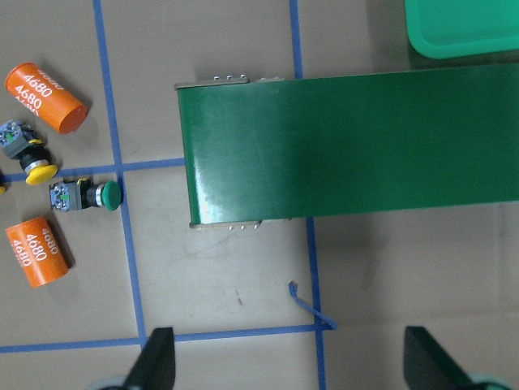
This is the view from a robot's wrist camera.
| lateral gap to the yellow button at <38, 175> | 0.28 m left |
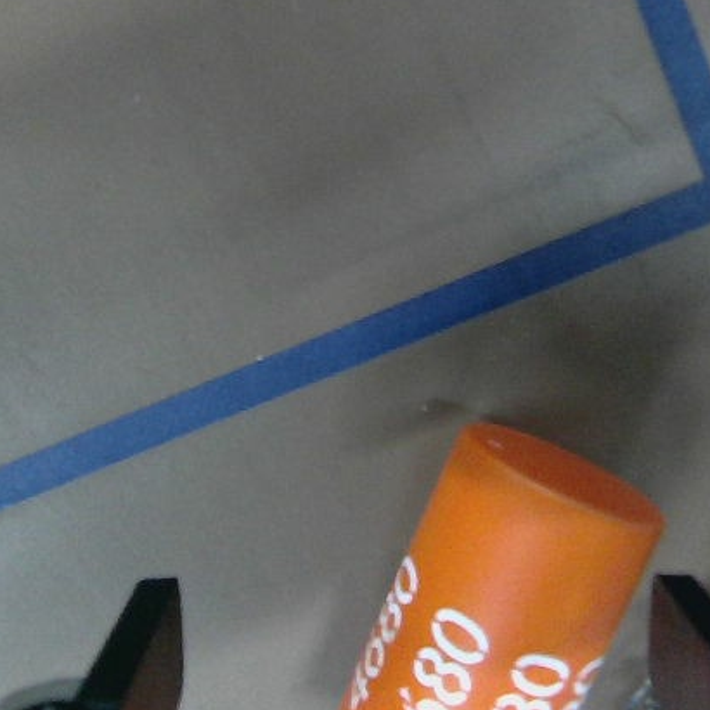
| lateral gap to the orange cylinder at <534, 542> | 0.02 m right |
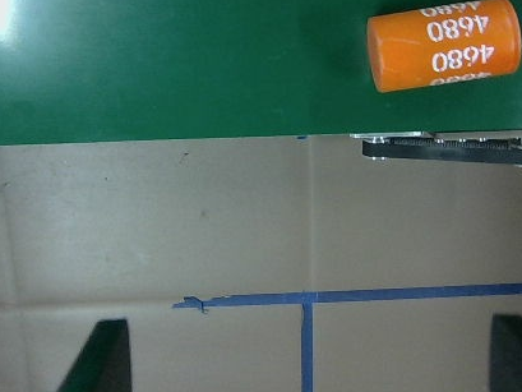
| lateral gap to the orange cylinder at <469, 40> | 0.11 m right |
